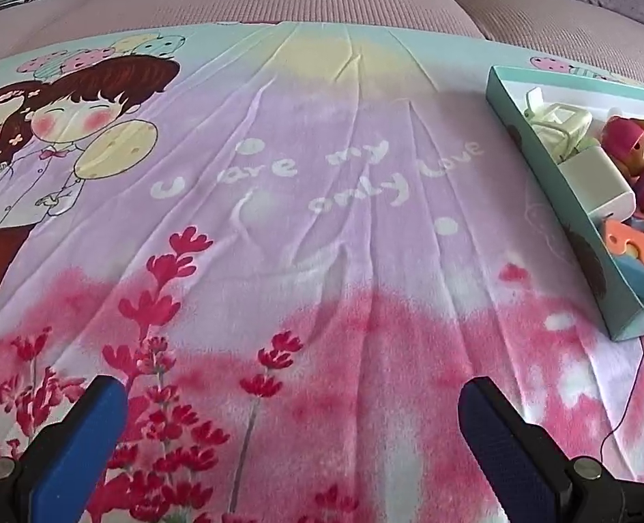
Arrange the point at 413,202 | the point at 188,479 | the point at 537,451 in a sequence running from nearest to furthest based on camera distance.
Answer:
1. the point at 537,451
2. the point at 188,479
3. the point at 413,202

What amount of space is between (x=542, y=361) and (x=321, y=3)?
0.512m

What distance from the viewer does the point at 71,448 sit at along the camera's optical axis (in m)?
0.073

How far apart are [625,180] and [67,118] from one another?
418mm

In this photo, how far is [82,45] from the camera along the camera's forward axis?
40.6cm

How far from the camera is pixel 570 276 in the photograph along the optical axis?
0.661ft

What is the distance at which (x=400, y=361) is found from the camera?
169 mm

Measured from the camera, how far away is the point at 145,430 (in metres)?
0.143

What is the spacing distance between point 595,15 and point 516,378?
80.9 cm

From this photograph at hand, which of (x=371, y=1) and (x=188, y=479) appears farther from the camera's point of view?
(x=371, y=1)

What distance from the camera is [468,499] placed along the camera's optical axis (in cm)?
12.8

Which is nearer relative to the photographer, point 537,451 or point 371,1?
point 537,451

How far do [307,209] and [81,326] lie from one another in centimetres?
13.2

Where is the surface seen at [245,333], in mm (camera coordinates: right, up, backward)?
(-33, -31, -177)

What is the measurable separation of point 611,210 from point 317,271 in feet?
0.568

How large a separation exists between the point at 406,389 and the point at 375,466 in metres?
0.035

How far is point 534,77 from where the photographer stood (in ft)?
0.980

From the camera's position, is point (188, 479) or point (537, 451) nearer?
point (537, 451)

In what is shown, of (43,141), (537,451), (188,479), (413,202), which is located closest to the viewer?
(537,451)

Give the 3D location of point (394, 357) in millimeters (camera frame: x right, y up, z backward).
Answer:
(31, -40, -170)

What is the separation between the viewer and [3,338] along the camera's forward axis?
16.4 centimetres

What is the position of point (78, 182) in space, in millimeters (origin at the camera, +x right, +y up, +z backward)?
(-162, 54, -245)

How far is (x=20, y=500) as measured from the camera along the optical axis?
0.175 ft
